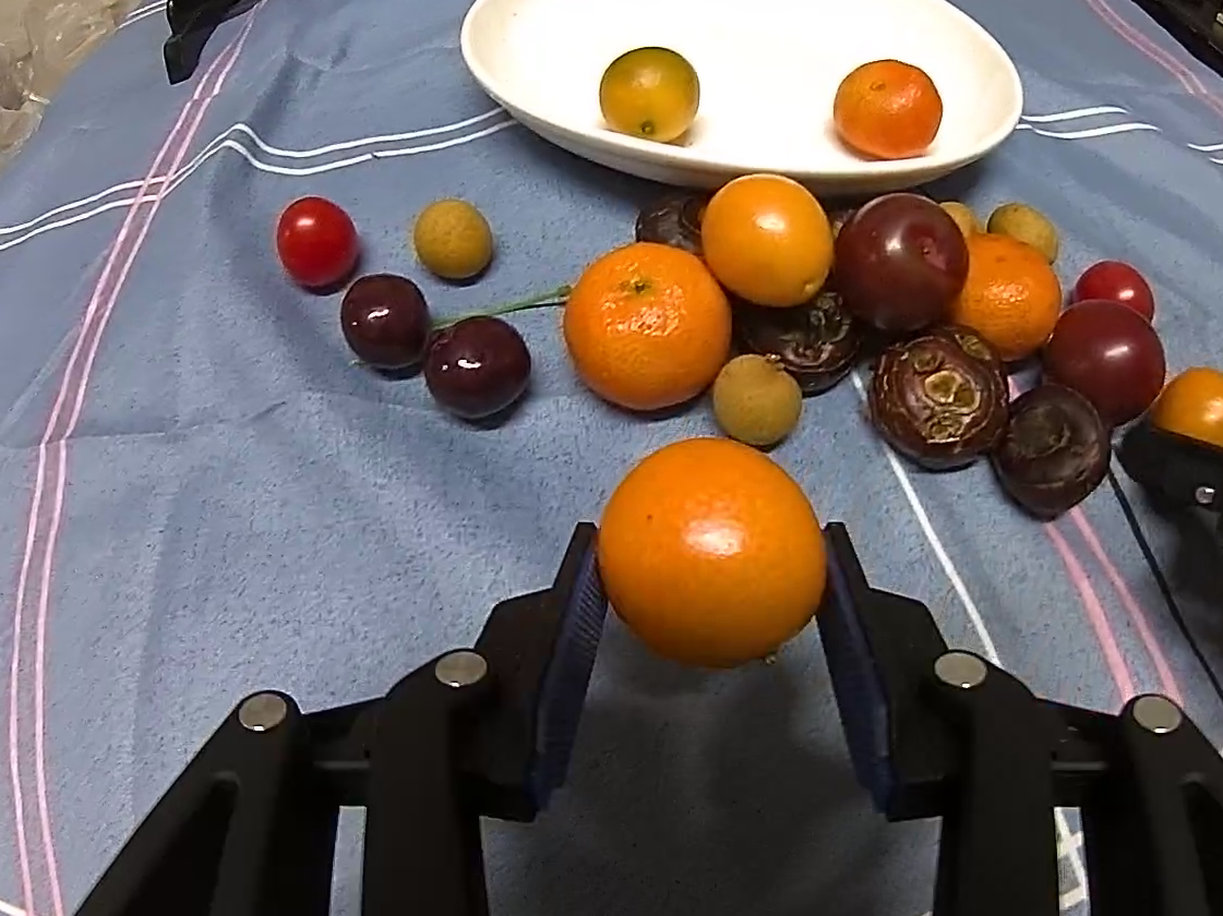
Q: With the gripper opened to 0.02 metres, will the small orange near (766, 230) fit between the fingers? Yes or no?
A: No.
Q: Estimate the distance from the camera to the white plate near (771, 23). (in metres)
A: 0.326 metres.
Q: If I drew a straight line from the small orange near (766, 230) to the white plate near (771, 23), how long would it be (metres)?
A: 0.224 metres.
